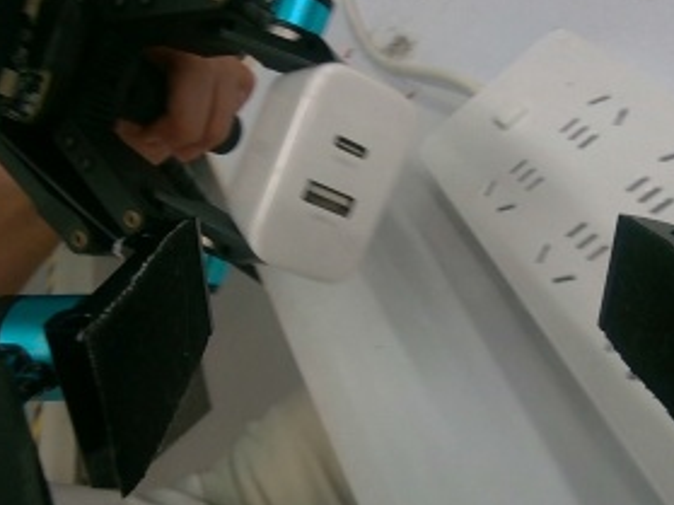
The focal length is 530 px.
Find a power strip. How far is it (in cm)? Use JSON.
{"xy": [573, 148], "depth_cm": 20.5}
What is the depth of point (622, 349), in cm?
10.5
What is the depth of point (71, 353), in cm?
7.0
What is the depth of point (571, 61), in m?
0.224
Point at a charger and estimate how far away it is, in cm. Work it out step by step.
Pixel: (305, 192)
Endpoints: (273, 263), (359, 77)
Span in the image = √((359 - 273)² + (263 - 77)²) = 205 px
Physical span ≈ 5.5 cm
Depth = focal length · physical span / span in the image = 530 · 5.5 / 205 = 14.2 cm
